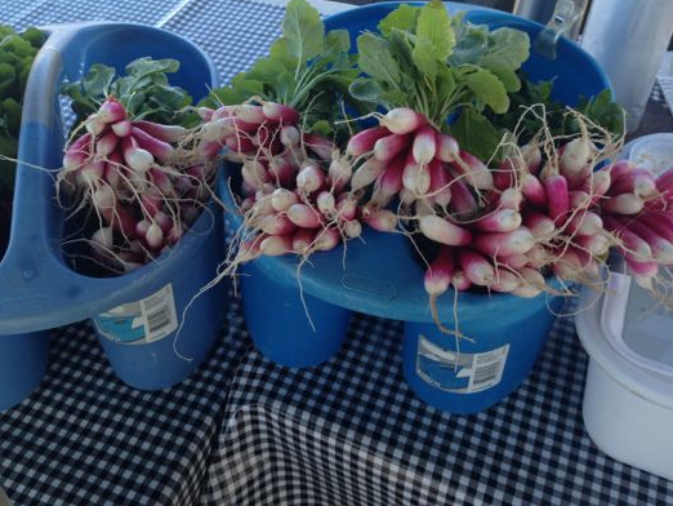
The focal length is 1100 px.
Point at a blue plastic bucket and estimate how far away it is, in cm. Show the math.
Pixel: (395, 262)
Opposite edges: (313, 363), (565, 41)
Apparent size = sqrt((565 - 313)^2 + (363 - 41)^2) = 409 px
True size: about 38.9 cm
Distance = focal length * true size / apparent size = 1100 * 38.9 / 409 = 104.6 cm
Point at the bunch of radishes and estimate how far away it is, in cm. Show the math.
Pixel: (133, 185)
Opposite edges: (106, 100), (156, 256)
Apparent size = sqrt((156 - 106)^2 + (256 - 100)^2) = 164 px
True size: about 16.2 cm
Distance = focal length * true size / apparent size = 1100 * 16.2 / 164 = 108.7 cm
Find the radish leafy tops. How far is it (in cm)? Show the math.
Pixel: (299, 71)
Opposite edges: (206, 103), (350, 45)
Apparent size = sqrt((350 - 206)^2 + (103 - 45)^2) = 155 px
True size: about 15.8 cm
Distance = focal length * true size / apparent size = 1100 * 15.8 / 155 = 112.1 cm
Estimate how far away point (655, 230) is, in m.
1.013
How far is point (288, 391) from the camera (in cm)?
117.8
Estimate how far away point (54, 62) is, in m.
1.193
